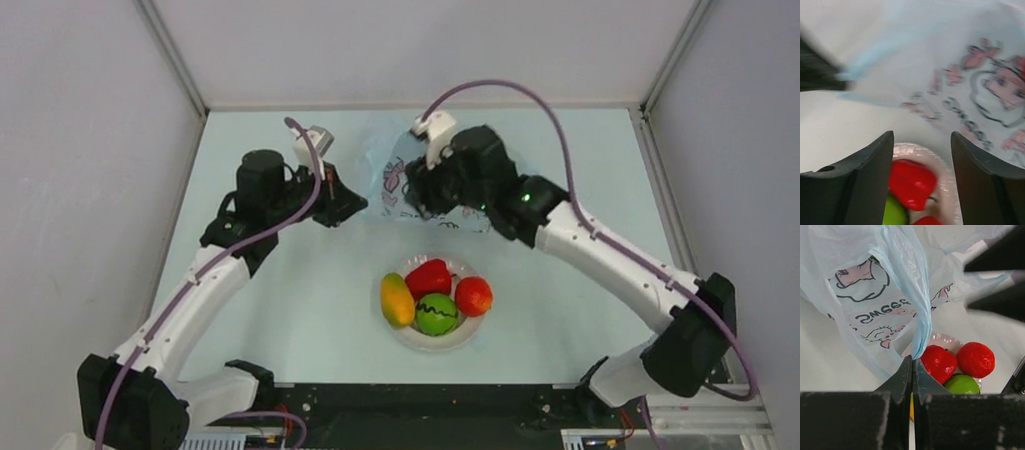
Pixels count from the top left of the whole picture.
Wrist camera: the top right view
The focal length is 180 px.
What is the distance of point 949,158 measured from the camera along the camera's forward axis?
372 mm

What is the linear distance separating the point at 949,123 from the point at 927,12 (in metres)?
0.272

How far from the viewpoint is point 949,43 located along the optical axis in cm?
42.1

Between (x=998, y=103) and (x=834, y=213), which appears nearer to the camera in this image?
(x=834, y=213)

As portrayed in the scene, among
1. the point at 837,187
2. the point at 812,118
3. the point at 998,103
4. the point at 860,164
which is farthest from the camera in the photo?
the point at 812,118

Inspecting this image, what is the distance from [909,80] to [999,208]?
1.222 feet

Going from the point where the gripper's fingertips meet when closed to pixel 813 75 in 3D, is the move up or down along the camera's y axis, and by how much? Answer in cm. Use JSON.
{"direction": "up", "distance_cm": 5.0}

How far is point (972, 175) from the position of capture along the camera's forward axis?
86 mm

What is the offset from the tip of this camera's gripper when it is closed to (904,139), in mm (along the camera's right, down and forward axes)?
(-23, 39, 243)

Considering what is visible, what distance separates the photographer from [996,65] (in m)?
0.395

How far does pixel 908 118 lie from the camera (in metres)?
0.401

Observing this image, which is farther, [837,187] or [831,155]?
[831,155]

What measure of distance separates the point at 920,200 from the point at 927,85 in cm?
23.2

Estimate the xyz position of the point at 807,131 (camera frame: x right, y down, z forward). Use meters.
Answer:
(-0.237, 0.043, 0.429)

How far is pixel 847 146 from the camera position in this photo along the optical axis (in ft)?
1.336

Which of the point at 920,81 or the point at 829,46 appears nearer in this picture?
the point at 920,81

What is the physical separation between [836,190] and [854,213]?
24 mm

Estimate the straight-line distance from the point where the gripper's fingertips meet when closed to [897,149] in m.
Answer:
0.219

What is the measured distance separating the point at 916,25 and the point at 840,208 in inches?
17.66

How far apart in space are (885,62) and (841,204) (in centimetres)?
40.1

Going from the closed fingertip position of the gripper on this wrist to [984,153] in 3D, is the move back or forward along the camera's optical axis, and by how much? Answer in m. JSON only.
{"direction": "back", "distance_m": 0.053}

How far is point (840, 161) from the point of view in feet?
0.296

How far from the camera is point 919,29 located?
0.438 metres

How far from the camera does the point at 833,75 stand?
17.4cm

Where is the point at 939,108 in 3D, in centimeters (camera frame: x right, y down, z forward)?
(5.8, -0.8, 39.5)

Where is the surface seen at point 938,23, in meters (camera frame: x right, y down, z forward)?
(0.062, -0.210, 0.435)

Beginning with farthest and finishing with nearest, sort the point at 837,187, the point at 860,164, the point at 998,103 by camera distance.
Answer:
the point at 998,103 > the point at 860,164 > the point at 837,187
